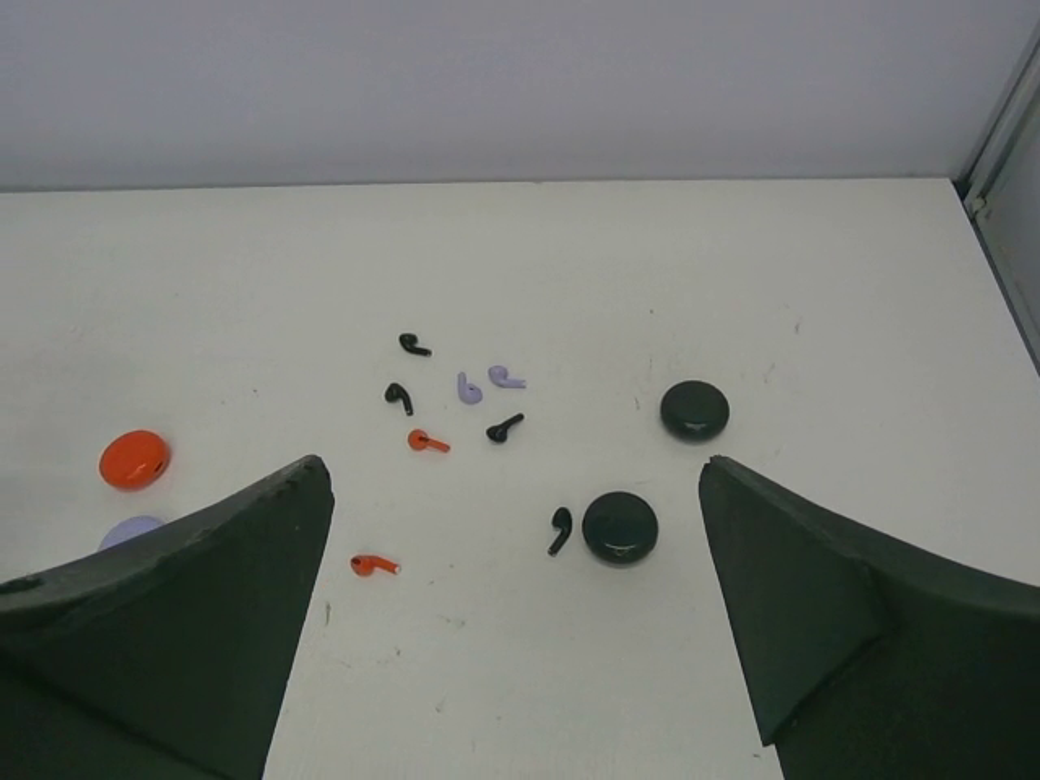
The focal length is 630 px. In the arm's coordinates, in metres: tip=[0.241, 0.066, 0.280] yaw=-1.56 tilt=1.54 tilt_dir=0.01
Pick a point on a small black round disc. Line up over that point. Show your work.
Small black round disc: pixel (694, 407)
Going straight down, the gripper lands at: (572, 709)
Offset right in the image ≈ 0.098 m
Offset up in the image ≈ 0.194 m
Image right, in the arm's axes = (cos(yaw), sin(yaw)) = (cos(-1.56), sin(-1.56)) = (0.011, -1.000)
Image up, in the arm's axes = (-sin(yaw), cos(yaw)) = (1.000, 0.011)
Move = offset right × image right + offset up × image up = 0.098 × (0.011, -1.000) + 0.194 × (1.000, 0.011) = (0.195, -0.096) m
Target = tip + move = (0.241, 0.066) + (0.195, -0.096) = (0.436, -0.030) m
Distance to move = √(0.195² + (-0.096)²) = 0.217 m
Lined up before moving (within 0.02 m)? 0.217 ≥ 0.02, so no
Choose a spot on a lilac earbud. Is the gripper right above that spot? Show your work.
Lilac earbud: pixel (499, 374)
Going straight down, the gripper lands at: (572, 709)
Offset right in the image ≈ -0.046 m
Offset up in the image ≈ 0.248 m
Image right, in the arm's axes = (cos(yaw), sin(yaw)) = (cos(-1.56), sin(-1.56)) = (0.011, -1.000)
Image up, in the arm's axes = (-sin(yaw), cos(yaw)) = (1.000, 0.011)
Move = offset right × image right + offset up × image up = -0.046 × (0.011, -1.000) + 0.248 × (1.000, 0.011) = (0.247, 0.049) m
Target = tip + move = (0.241, 0.066) + (0.247, 0.049) = (0.488, 0.115) m
Distance to move = √(0.247² + 0.049²) = 0.252 m
Lined up (within 0.02 m)? 0.252 ≥ 0.02, so no
